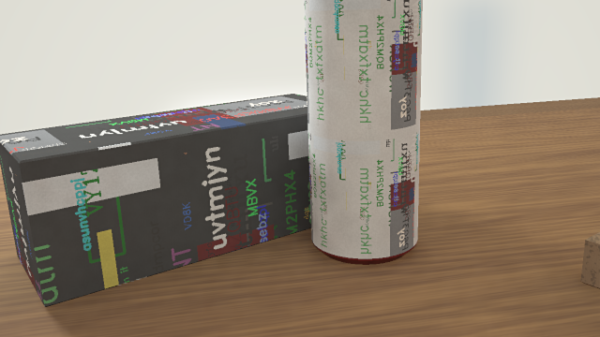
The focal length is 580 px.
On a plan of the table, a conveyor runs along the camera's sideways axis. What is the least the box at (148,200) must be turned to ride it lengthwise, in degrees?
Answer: 35
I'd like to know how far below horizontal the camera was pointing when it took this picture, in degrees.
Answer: 16
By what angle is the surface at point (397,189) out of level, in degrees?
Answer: 90
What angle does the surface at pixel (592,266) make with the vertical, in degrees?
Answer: 0
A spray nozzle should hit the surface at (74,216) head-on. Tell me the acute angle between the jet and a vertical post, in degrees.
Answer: 90
